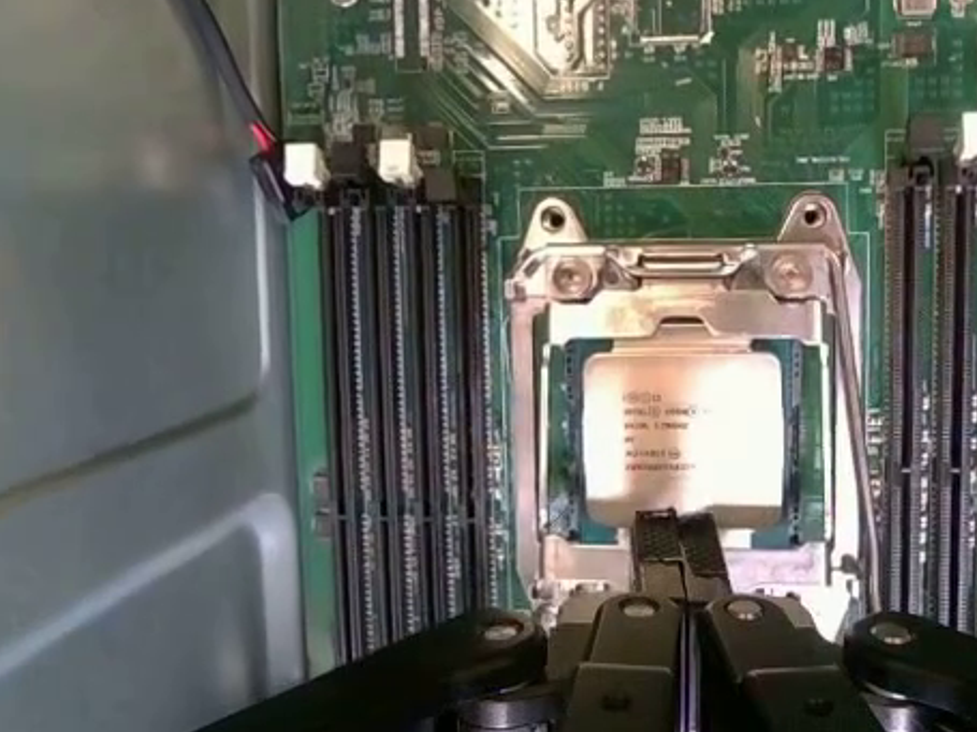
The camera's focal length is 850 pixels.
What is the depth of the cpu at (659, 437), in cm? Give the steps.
Actual span: about 4.3 cm
Edges: (580, 437), (784, 437)
Apparent span = 784 - 580 = 204 px
Distance = focal length * actual span / apparent span = 850 * 4.3 / 204 = 17.9 cm
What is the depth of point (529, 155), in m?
0.187
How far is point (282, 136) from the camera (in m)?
0.193
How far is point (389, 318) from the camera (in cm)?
18.9
